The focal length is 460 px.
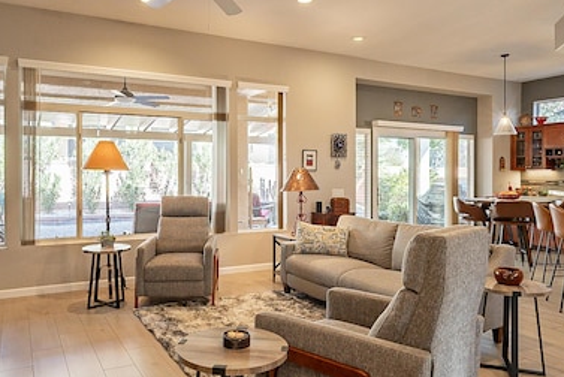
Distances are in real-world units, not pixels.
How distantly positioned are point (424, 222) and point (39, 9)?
7.05 metres

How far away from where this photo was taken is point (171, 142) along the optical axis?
5.58 m

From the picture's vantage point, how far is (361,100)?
770 cm

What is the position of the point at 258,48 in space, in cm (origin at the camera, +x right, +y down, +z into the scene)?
(-33, -185, 599)

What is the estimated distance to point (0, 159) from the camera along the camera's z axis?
4551 mm

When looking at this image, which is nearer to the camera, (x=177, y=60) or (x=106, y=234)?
(x=106, y=234)

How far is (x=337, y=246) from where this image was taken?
15.3 ft

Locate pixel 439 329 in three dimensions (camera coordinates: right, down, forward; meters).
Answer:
(0.61, 0.55, 1.85)

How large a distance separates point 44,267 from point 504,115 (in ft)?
23.7

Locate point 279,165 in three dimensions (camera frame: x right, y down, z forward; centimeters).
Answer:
(-6, -32, 626)

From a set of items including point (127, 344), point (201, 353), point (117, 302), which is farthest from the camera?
point (117, 302)

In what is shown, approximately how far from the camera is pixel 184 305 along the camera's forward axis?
4.37 meters

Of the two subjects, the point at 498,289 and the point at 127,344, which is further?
the point at 127,344

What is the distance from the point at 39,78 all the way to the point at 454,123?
23.3ft

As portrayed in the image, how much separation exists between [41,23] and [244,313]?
365 centimetres

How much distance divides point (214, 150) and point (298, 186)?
49.4 inches

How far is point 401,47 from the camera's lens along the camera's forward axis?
253 inches

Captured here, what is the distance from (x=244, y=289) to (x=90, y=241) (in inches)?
71.1

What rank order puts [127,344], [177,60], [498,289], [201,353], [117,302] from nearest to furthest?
[201,353], [498,289], [127,344], [117,302], [177,60]

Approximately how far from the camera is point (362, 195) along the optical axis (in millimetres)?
7672

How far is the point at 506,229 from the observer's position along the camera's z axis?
25.0ft

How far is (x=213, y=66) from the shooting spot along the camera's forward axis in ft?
18.6

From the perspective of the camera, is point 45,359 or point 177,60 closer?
point 45,359
